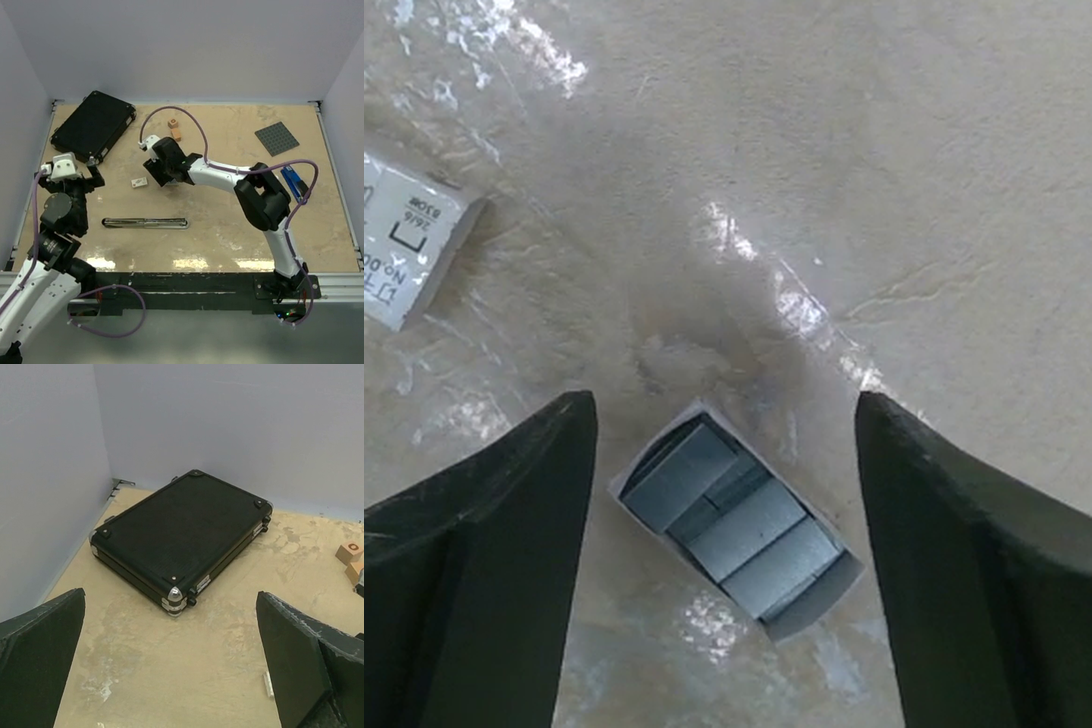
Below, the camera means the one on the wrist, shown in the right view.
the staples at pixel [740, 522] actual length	5.8 cm
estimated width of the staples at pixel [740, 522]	2.9 cm
